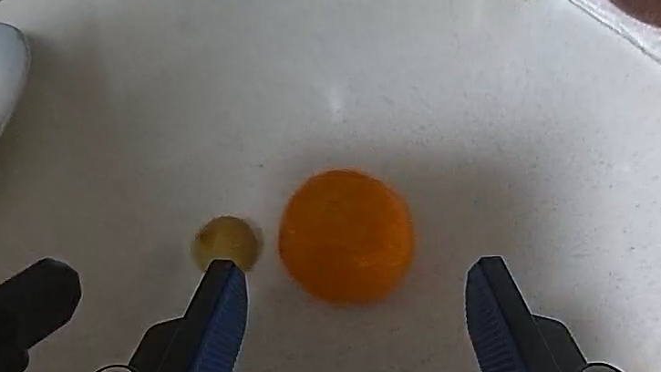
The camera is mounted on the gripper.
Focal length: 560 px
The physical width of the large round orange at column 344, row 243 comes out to 0.044 metres.
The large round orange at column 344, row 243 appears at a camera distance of 0.173 metres.
